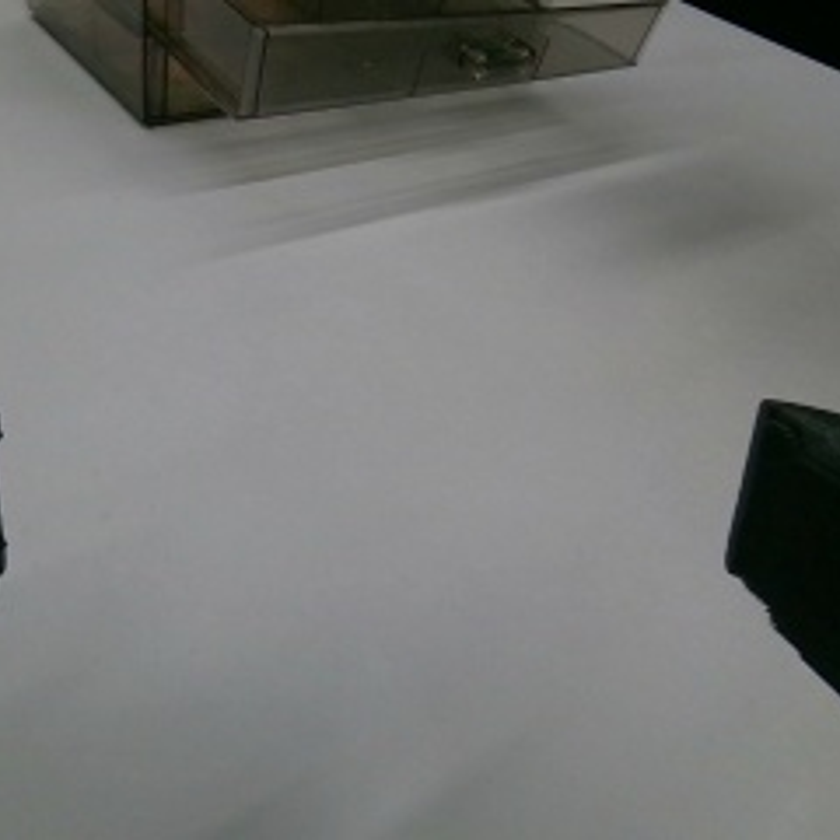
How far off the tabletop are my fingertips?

6.9 centimeters.

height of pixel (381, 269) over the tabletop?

0.0 centimeters.

